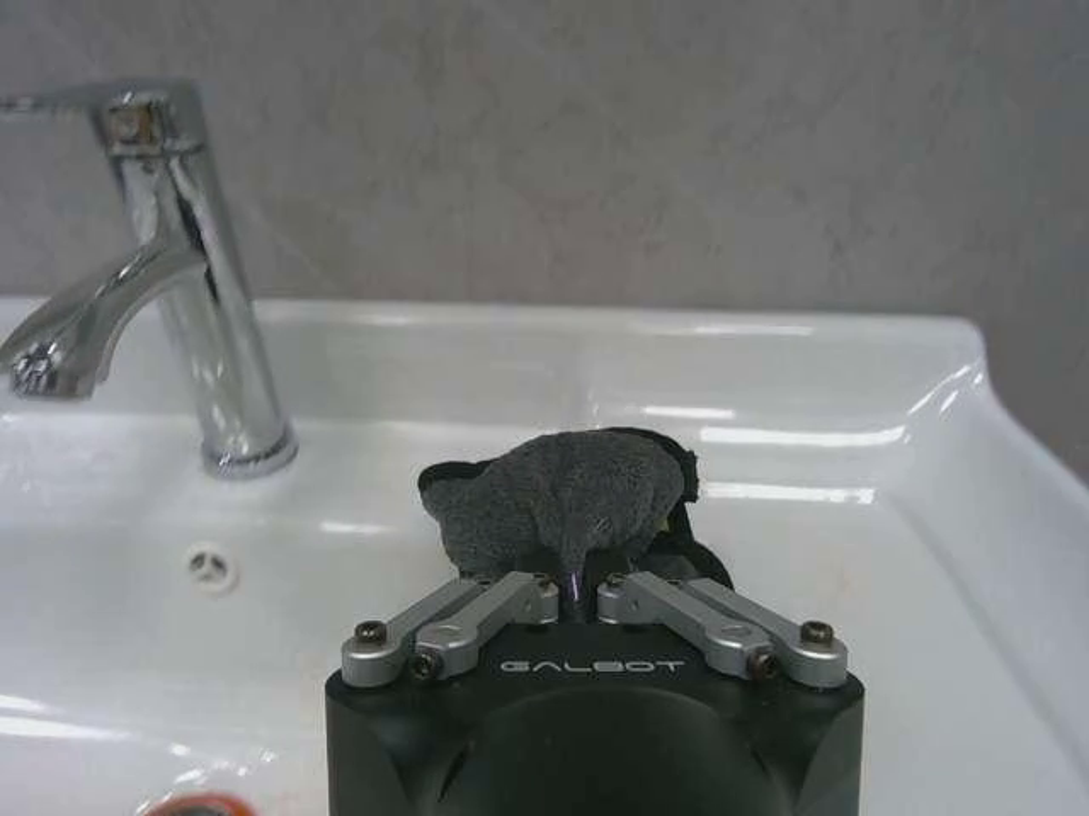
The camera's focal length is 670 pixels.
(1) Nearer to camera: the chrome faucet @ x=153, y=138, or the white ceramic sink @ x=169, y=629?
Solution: the chrome faucet
